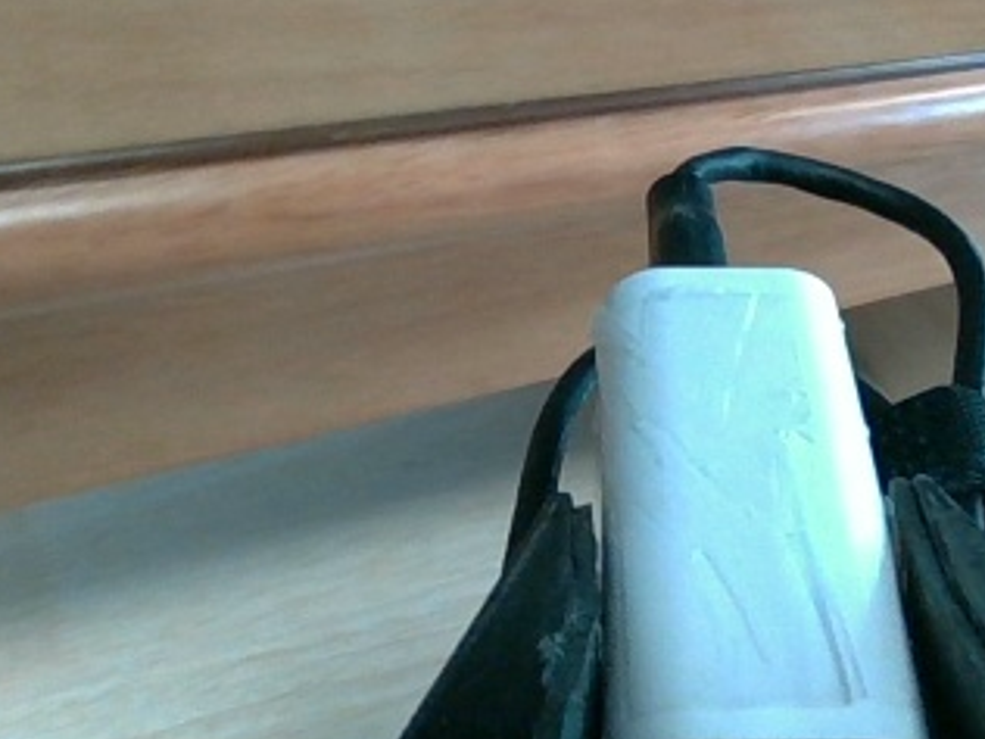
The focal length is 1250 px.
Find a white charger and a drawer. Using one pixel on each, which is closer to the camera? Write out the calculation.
White charger: at (765, 700), depth ≈ 7.8 cm
Drawer: at (141, 687), depth ≈ 33.9 cm
Comparison: 7.8 < 33.9
Closer: white charger
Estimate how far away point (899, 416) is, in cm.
12.0
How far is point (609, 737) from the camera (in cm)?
7.9
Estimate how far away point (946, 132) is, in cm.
28.8
